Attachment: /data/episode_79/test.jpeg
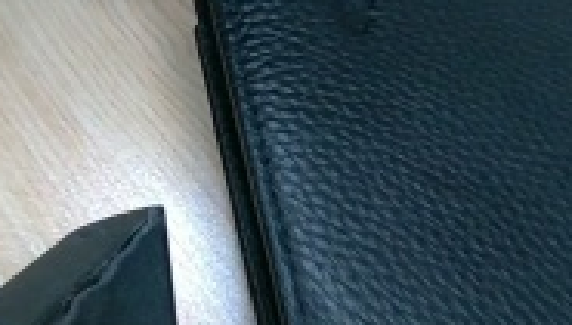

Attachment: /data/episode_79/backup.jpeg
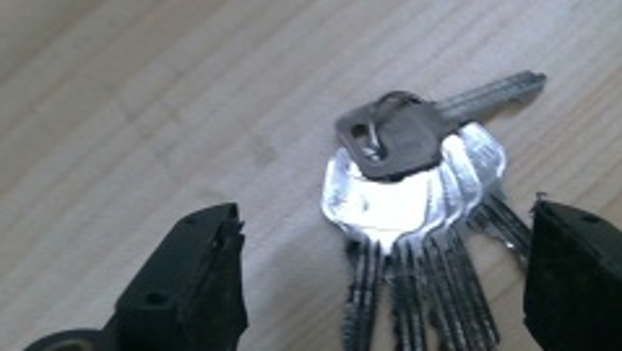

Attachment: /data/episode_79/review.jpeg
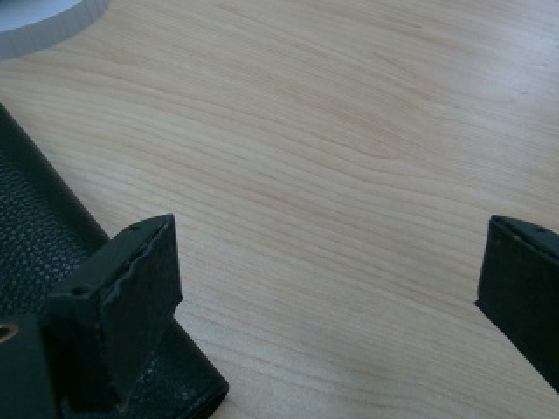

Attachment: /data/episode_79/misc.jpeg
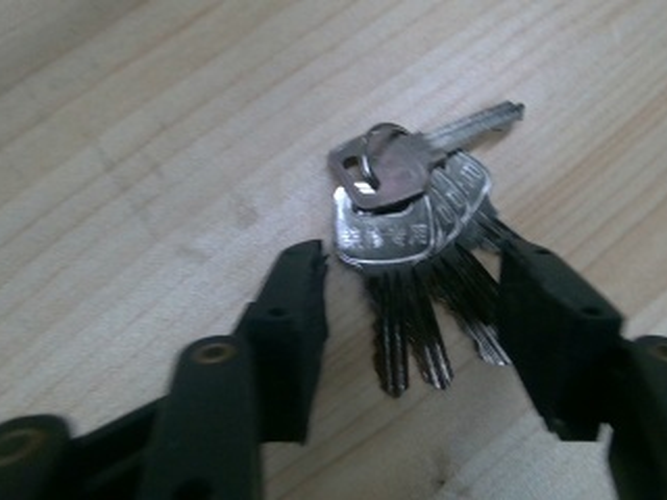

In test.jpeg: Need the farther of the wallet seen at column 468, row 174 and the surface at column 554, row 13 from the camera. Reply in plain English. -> Between the wallet seen at column 468, row 174 and the surface at column 554, row 13, the one lying at greater depth is the surface at column 554, row 13.
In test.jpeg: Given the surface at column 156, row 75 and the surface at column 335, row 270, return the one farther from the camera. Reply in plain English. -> Of the surface at column 156, row 75 and the surface at column 335, row 270, the one sitting further away is the surface at column 156, row 75.
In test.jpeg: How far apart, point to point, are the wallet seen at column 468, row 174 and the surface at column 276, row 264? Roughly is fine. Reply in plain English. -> From the wallet seen at column 468, row 174 to the surface at column 276, row 264 it is 37 mm.
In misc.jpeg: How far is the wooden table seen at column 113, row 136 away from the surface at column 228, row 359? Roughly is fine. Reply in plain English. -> The 3D distance between the wooden table seen at column 113, row 136 and the surface at column 228, row 359 comes to 73 mm.
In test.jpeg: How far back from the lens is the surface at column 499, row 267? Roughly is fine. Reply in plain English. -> The surface at column 499, row 267 appears at a camera distance of 104 mm.
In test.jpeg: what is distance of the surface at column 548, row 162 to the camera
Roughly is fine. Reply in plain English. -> The estimated depth of the surface at column 548, row 162 from the camera is 117 mm.
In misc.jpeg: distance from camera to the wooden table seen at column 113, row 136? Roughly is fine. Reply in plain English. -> The wooden table seen at column 113, row 136 appears at a camera distance of 112 mm.
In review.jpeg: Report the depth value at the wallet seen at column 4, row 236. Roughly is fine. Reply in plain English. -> The camera sees the wallet seen at column 4, row 236 at a depth of 129 mm.
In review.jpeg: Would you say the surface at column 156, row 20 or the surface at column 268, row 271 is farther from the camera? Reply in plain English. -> Comparing how far the surface at column 156, row 20 and the surface at column 268, row 271 are from the camera, the farther is the surface at column 156, row 20.
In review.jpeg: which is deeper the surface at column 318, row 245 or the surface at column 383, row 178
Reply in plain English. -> Of the two, the surface at column 318, row 245 and the surface at column 383, row 178, the farther is the surface at column 383, row 178.
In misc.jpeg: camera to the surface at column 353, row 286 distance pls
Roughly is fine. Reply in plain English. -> Looking through the camera, the surface at column 353, row 286 is about 99 mm away.
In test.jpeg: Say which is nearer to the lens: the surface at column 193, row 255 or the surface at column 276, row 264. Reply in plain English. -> Between the surface at column 193, row 255 and the surface at column 276, row 264, the one closer to the camera is the surface at column 276, row 264.
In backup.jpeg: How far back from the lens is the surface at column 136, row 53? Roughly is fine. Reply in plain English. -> From where the picture was taken, the surface at column 136, row 53 is about 145 mm away.
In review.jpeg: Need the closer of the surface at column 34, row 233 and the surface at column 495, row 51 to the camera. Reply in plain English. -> The surface at column 34, row 233 and the surface at column 495, row 51 differ in depth, and the closer of them is the surface at column 34, row 233.
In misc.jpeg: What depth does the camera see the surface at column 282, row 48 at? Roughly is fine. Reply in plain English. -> From where the picture was taken, the surface at column 282, row 48 is about 115 mm away.
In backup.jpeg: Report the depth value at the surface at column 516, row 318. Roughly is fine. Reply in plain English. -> The surface at column 516, row 318 sits 126 mm from the camera.
